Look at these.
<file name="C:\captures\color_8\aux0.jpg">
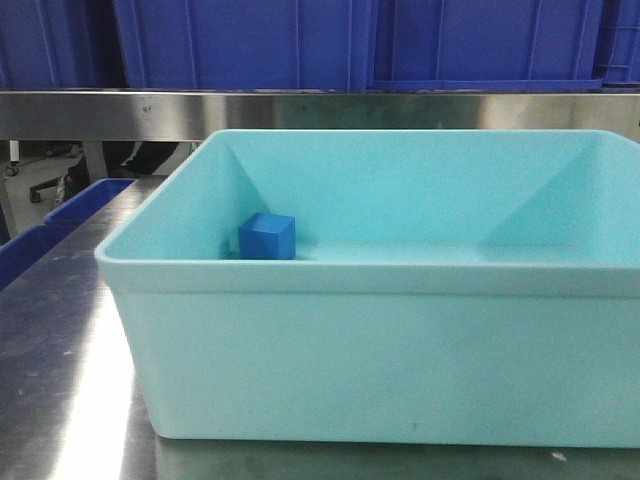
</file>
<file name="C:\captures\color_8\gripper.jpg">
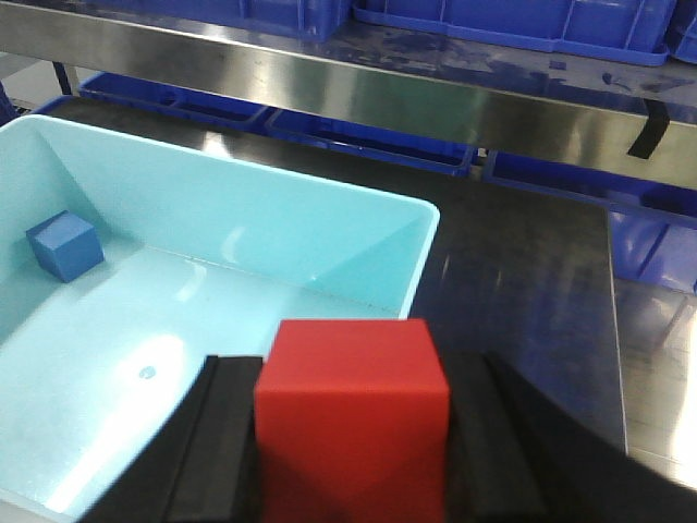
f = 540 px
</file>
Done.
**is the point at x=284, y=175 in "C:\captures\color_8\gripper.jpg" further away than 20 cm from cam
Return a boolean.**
True

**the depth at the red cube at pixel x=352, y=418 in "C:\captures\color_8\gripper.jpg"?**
About 9.1 cm.

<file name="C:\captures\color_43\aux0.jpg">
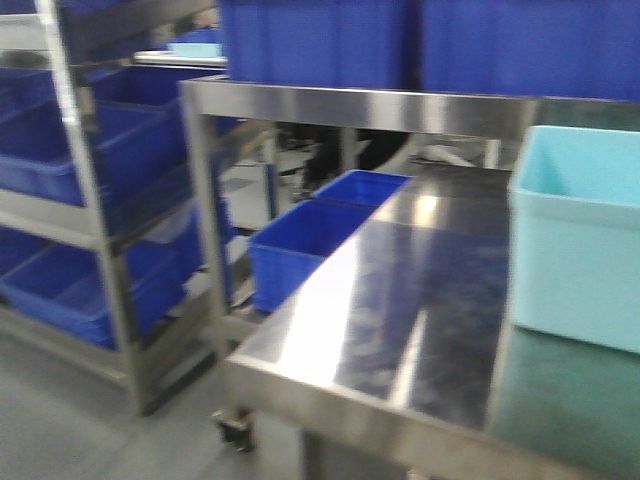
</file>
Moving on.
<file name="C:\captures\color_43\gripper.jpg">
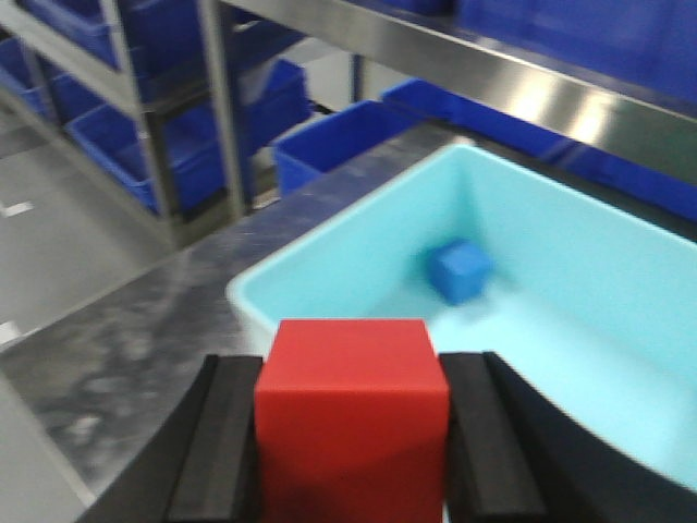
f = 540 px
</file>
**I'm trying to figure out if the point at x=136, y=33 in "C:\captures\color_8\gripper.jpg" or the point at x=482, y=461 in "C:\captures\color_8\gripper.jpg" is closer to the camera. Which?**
The point at x=482, y=461 in "C:\captures\color_8\gripper.jpg".

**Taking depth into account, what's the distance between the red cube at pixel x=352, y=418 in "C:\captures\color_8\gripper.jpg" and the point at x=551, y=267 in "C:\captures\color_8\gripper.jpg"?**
About 42.3 cm.

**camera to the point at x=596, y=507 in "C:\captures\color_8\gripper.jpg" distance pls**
About 6.2 cm.

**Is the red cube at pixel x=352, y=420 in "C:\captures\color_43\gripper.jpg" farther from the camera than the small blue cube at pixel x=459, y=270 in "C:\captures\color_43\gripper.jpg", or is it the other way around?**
The small blue cube.

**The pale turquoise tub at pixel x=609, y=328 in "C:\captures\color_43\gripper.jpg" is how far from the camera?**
About 40.7 cm.

